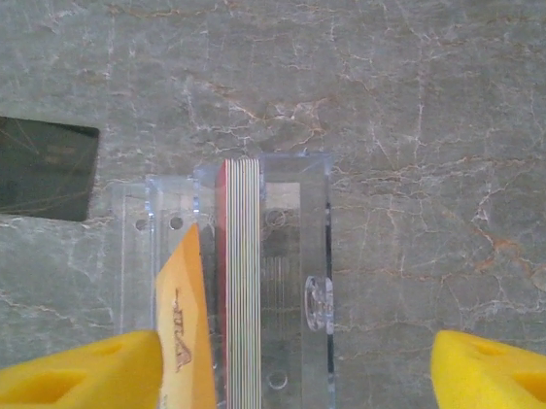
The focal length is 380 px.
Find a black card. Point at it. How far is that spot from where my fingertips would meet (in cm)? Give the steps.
Where the fingertips would meet: at (297, 349), depth ~ 9.3 cm
Black card: at (38, 165), depth ~ 21.0 cm
Forward = object depth - fingertip depth = 21.0 - 9.3 = 11.7 cm
Right of the fingertips ~ -14.5 cm
Down from the fingertips ~ -5.8 cm
Total distance = sqrt(forward**2 + right**2 + down**2) = sqrt(11.7**2 + (-14.5)**2 + (-5.8)**2) = 19.5 cm
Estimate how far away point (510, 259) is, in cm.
22.5
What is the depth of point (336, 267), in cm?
21.8
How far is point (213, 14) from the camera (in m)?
0.225
